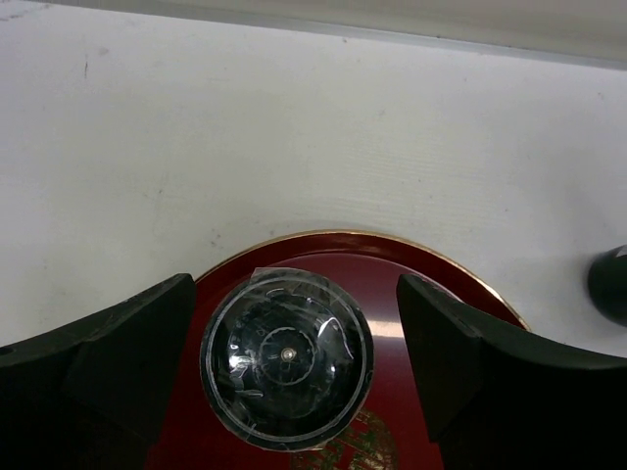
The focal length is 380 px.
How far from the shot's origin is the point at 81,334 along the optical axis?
87mm

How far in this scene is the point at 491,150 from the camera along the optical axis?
33.1 centimetres

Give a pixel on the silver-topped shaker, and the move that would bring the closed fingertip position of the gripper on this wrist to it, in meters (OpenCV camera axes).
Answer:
[285, 357], offset (-0.003, 0.025, -0.014)

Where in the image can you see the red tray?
(392,278)

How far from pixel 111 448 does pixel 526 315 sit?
0.293 meters

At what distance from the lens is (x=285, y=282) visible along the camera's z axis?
145 millimetres

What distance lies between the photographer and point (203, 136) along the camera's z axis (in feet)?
1.021

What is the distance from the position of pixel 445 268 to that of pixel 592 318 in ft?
0.428

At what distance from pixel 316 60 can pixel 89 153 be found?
0.209 m

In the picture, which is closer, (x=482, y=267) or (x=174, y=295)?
(x=174, y=295)

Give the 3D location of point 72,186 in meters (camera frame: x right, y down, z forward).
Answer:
(-0.179, -0.041, 0.289)

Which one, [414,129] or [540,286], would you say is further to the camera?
[414,129]

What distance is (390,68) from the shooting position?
1.144 ft

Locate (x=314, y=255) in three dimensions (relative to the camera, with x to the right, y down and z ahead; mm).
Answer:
(6, 11, 278)

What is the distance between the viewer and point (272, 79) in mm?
333

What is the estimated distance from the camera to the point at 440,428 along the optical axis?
0.339 feet

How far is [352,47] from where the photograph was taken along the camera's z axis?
352 mm

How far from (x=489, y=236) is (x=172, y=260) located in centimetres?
24.7

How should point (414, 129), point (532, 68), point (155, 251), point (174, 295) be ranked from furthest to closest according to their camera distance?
1. point (532, 68)
2. point (414, 129)
3. point (155, 251)
4. point (174, 295)
